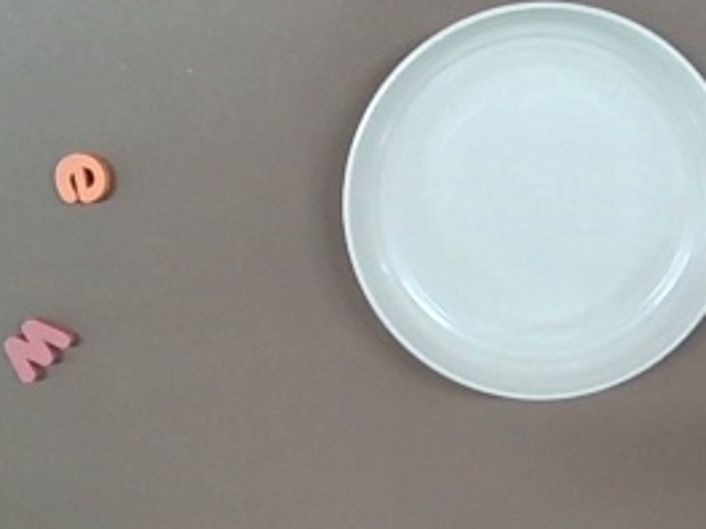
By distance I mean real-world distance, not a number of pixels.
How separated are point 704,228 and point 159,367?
296mm

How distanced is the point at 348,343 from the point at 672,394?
0.18 m

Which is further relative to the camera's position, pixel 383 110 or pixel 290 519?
pixel 290 519

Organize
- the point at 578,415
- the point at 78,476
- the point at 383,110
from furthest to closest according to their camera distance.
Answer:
the point at 78,476 > the point at 578,415 > the point at 383,110

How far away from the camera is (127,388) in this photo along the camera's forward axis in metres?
0.57

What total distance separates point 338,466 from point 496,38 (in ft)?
0.79

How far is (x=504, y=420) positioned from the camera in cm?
55.4

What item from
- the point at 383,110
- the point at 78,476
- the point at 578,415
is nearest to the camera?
the point at 383,110

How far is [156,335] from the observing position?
565mm

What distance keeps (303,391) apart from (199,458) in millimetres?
69

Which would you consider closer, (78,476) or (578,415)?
(578,415)

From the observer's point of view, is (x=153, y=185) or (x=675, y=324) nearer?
(x=675, y=324)

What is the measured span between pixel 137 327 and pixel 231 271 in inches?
2.33

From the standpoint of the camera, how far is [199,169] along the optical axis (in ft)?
1.79

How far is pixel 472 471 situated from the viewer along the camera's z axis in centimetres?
56.1

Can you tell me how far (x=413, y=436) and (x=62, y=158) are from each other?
0.761 feet

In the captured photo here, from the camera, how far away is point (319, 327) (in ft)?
1.82

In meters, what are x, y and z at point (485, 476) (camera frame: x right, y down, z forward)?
(0.073, 0.117, 0.561)

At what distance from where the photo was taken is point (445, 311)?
539 millimetres

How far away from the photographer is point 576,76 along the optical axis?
0.51m

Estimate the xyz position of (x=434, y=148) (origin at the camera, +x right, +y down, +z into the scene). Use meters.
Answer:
(0.042, -0.059, 0.527)

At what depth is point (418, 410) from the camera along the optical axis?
0.56 metres

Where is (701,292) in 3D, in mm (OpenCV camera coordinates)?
(178, 14, 511)
